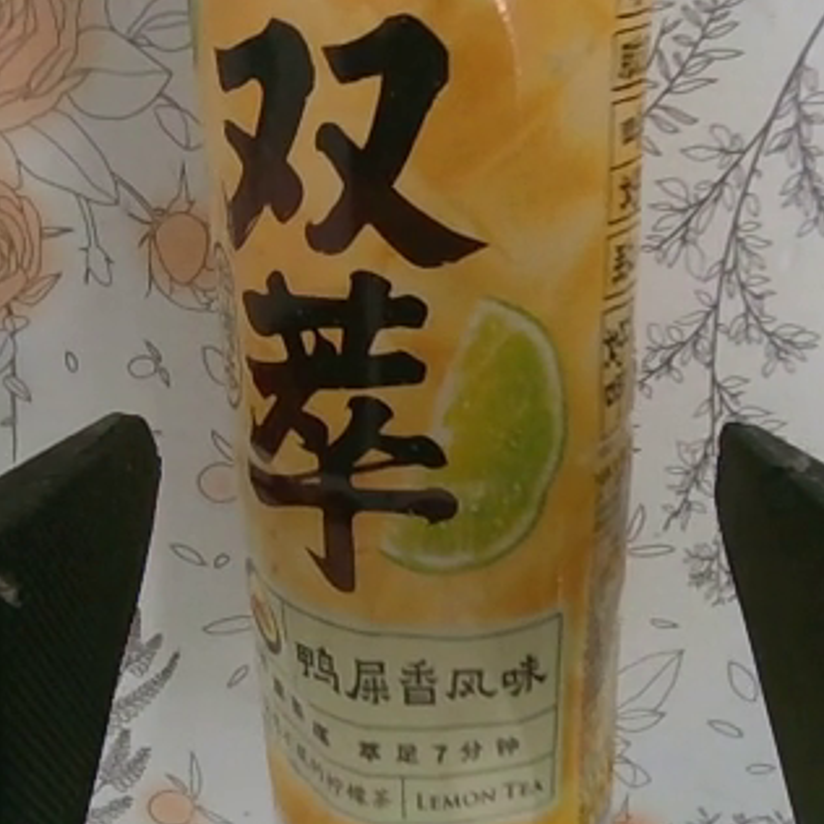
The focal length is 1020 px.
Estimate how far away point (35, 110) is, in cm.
17.5
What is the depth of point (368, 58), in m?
0.112
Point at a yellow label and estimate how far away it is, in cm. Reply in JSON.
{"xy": [423, 37], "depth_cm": 11.1}
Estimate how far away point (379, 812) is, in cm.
15.5
